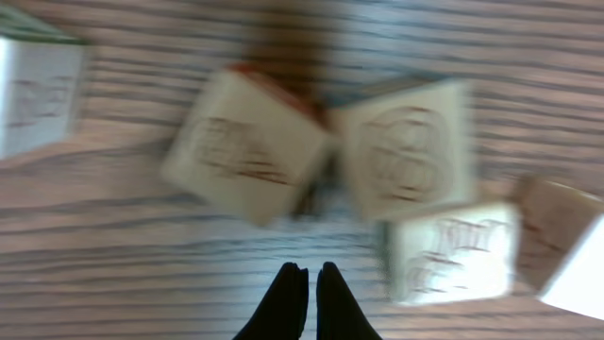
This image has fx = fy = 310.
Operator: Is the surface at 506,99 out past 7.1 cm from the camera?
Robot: Yes.
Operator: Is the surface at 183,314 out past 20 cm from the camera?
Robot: No.
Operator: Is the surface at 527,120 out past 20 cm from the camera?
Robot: No.
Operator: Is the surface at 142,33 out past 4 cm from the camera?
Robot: Yes.
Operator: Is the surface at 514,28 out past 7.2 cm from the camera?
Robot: Yes.
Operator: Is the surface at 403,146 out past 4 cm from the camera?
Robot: Yes.
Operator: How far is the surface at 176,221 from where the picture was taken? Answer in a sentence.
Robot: Its depth is about 11.3 cm.
